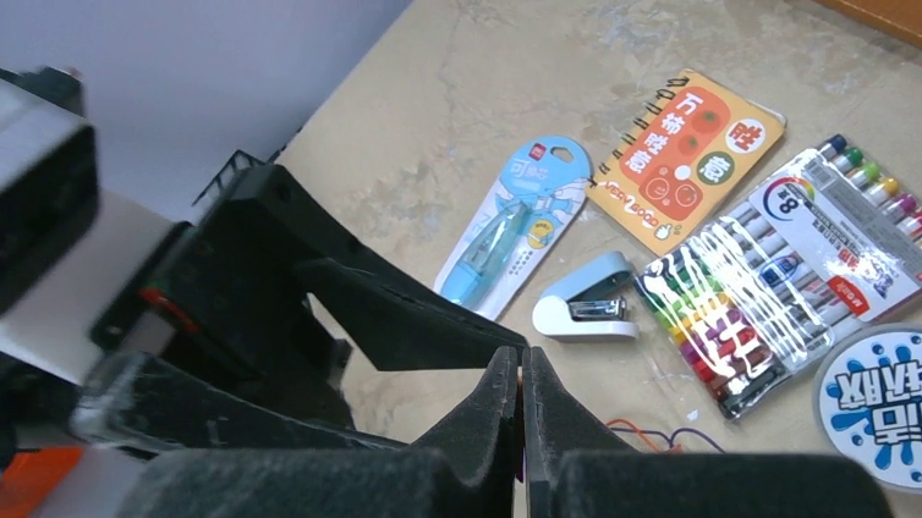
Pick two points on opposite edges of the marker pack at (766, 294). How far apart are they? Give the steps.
Actual span ≈ 14.1 cm
Opposite edges: (682, 355), (910, 193)
Span in the image = √((910 − 682)² + (355 − 193)²) = 280 px
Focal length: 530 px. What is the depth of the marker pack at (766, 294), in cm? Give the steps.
Distance = focal length × actual span ÷ span in the image = 530 × 14.1 ÷ 280 = 26.7 cm
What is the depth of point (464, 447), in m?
0.078
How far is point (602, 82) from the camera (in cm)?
38.9
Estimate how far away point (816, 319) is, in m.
0.272
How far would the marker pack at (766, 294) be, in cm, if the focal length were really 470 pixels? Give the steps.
Distance = focal length × actual span ÷ span in the image = 470 × 14.1 ÷ 280 = 23.7 cm
